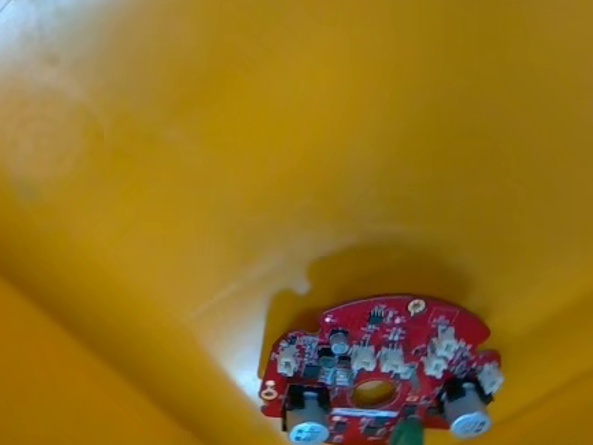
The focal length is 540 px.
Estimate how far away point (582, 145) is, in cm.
18.2
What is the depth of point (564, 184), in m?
0.188
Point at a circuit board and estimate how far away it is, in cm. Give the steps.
Position in the image: (414, 348)
Endpoints: (261, 390), (493, 351)
Apparent size = sqrt((493 - 261)^2 + (390 - 351)^2) = 235 px
True size ≈ 9.2 cm
Distance from the camera = focal length * true size / apparent size = 540 * 9.2 / 235 = 21.1 cm
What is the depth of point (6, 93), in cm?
15.9
